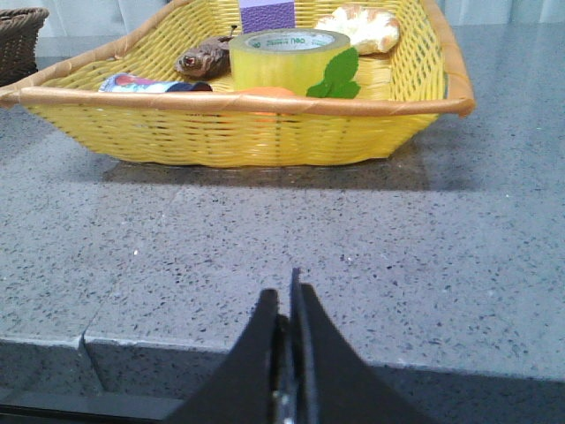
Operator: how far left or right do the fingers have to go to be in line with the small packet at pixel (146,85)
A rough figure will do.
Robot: 4 in to the left
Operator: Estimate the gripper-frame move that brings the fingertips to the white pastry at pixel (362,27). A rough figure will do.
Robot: 3 in to the right, 3 in up and 16 in forward
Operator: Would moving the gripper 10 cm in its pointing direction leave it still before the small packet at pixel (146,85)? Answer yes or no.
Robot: Yes
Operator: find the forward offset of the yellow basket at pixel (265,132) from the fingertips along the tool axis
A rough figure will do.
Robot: 7 in
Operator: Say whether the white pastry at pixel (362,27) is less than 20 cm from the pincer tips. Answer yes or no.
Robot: No
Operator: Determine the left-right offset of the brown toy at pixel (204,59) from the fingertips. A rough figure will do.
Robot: 3 in to the left
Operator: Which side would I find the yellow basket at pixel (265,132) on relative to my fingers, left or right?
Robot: Left
